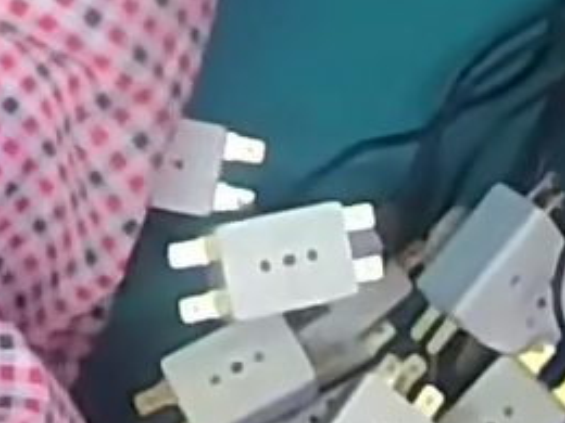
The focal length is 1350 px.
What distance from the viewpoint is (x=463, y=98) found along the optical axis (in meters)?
0.422

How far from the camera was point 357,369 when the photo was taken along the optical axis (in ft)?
1.309

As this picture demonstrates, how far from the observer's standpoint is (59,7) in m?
0.336

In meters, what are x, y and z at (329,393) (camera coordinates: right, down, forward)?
(0.014, 0.054, 0.400)

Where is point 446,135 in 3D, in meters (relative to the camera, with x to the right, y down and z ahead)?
(0.052, -0.024, 0.425)

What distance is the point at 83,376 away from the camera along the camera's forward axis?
0.419 meters

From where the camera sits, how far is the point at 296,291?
370 mm

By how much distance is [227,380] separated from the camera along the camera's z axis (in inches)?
15.06

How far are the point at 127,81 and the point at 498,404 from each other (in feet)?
0.489

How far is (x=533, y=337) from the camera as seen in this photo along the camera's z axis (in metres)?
0.406

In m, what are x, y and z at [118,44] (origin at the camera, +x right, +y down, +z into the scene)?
(-0.042, -0.043, 0.343)

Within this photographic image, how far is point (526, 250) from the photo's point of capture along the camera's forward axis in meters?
0.369

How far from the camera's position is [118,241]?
1.201 ft

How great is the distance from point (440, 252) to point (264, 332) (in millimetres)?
55
